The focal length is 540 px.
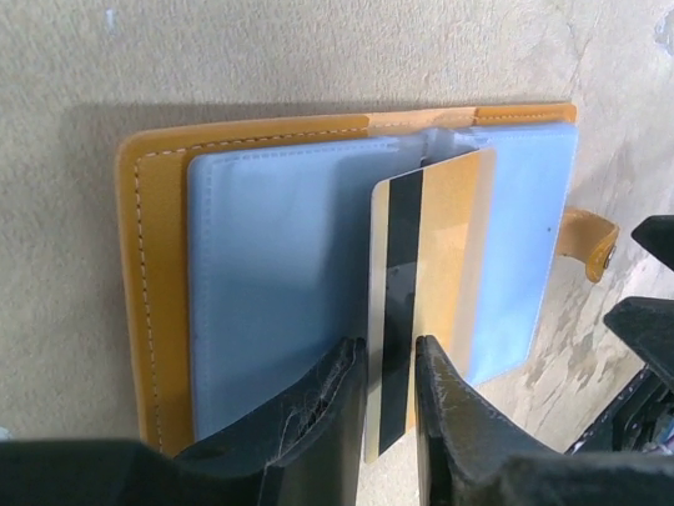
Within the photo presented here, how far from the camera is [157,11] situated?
0.331 ft

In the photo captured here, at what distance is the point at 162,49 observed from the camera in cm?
10.4

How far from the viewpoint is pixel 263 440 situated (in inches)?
3.09

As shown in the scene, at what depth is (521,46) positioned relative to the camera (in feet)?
0.53

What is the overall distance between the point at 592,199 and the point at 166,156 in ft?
0.61

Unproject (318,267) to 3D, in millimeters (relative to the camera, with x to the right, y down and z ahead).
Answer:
(-4, 4, 129)

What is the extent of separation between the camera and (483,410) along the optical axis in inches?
3.50

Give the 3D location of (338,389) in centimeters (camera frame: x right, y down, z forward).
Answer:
(0.1, 2.6, 10.4)

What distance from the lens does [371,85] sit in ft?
0.44

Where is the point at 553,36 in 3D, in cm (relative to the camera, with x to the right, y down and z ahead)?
(7.1, -7.1, 16.8)

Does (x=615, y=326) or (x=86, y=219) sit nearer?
(x=86, y=219)

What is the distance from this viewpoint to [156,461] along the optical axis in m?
0.04

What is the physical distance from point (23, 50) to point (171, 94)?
0.02m

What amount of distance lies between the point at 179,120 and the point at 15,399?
0.06 metres

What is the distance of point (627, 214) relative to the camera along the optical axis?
25.2 cm

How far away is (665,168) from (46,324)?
0.28 metres

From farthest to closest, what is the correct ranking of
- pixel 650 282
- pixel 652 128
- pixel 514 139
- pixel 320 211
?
pixel 650 282, pixel 652 128, pixel 514 139, pixel 320 211

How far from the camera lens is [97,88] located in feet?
0.33

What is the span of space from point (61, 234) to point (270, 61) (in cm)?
5.2

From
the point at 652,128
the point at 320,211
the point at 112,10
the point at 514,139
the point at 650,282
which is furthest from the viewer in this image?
the point at 650,282

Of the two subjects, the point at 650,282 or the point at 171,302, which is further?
the point at 650,282

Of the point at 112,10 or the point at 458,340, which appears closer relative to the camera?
the point at 112,10
